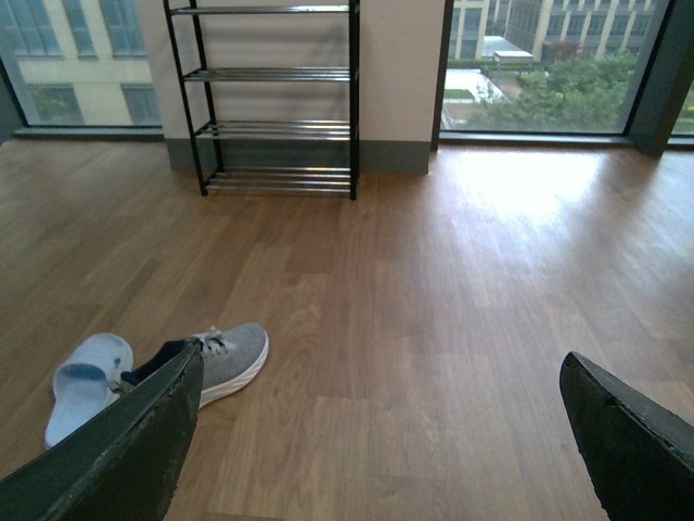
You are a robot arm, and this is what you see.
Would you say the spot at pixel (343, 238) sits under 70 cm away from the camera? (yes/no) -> no
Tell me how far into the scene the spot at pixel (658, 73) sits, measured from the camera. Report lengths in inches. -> 64.3 in.
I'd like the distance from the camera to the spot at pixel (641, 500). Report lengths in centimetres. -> 7.5 cm or so.
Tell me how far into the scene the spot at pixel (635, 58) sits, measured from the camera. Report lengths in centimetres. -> 169.7 cm from the camera.
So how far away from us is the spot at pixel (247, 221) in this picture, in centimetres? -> Around 122.0 cm.
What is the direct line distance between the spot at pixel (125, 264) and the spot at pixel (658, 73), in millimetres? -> 1965 mm
